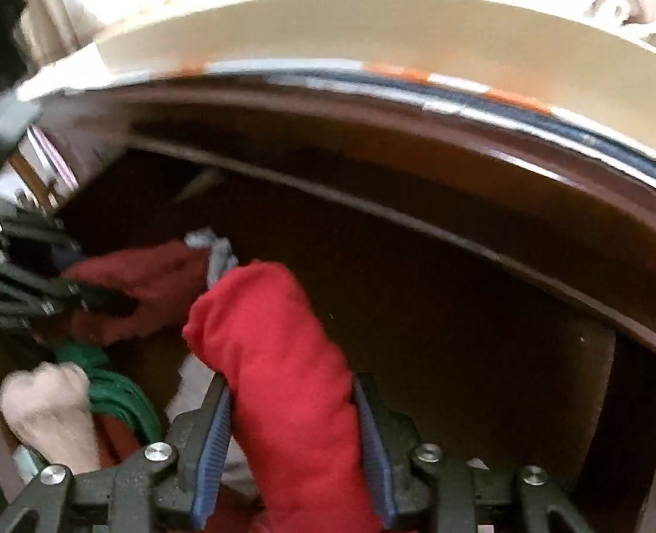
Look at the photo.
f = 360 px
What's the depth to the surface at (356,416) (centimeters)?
10.1cm.
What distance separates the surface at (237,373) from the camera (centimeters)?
10.3cm.
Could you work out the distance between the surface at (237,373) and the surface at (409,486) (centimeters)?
6.0cm.
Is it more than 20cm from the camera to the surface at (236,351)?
Nope.
